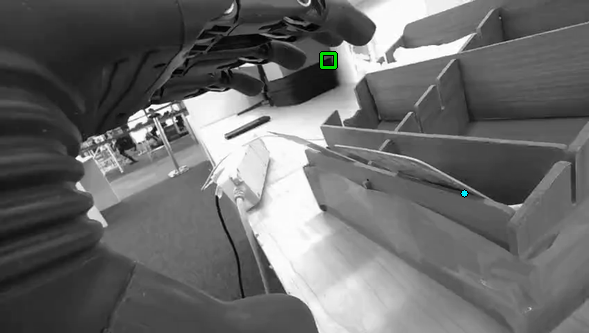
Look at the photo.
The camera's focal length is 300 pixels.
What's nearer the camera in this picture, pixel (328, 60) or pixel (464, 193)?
pixel (464, 193)
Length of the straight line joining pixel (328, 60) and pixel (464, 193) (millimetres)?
roughly 1029 mm
